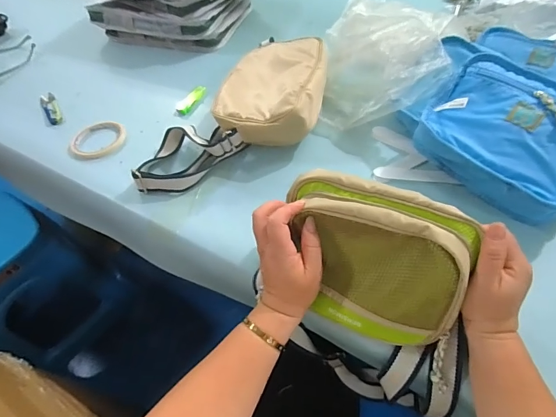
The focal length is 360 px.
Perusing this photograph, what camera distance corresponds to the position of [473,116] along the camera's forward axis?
463 millimetres

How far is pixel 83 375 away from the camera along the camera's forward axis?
1.147 m

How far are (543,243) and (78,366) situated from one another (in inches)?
48.99

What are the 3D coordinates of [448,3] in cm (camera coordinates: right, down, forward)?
(39.9, -48.1, 80.2)

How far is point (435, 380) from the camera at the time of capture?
14.48 inches

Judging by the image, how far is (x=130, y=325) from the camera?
1.234 m

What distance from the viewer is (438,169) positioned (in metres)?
0.529

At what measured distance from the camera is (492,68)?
474 millimetres

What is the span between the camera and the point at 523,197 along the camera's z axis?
16.32 inches

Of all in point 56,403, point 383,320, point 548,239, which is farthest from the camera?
point 56,403

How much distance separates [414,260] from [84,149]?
584 millimetres

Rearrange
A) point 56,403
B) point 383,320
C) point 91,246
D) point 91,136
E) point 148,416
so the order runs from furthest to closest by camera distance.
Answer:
point 91,246
point 91,136
point 56,403
point 383,320
point 148,416

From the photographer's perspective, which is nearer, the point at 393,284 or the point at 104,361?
the point at 393,284

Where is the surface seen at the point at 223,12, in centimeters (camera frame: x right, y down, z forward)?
(-12.1, -44.0, 80.5)

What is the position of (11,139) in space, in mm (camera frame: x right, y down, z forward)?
(-483, -126, 686)

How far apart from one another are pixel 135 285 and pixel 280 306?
0.977m

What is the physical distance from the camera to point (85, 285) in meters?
1.144

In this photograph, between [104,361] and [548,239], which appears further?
[104,361]

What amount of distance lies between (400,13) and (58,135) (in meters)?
0.641

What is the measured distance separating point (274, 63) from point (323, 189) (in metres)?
0.326

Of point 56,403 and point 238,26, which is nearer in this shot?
point 56,403

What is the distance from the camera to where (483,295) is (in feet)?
1.069

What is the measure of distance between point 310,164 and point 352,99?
0.537 feet
